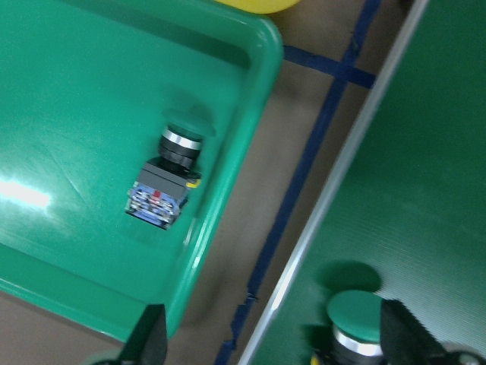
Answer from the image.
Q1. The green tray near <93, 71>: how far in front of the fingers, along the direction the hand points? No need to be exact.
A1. Estimated 11 cm.

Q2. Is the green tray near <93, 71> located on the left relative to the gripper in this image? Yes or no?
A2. yes

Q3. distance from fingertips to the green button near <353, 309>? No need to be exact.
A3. 6 cm in a straight line.

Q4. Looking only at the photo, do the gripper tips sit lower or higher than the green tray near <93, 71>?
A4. The gripper tips are lower in the photo.

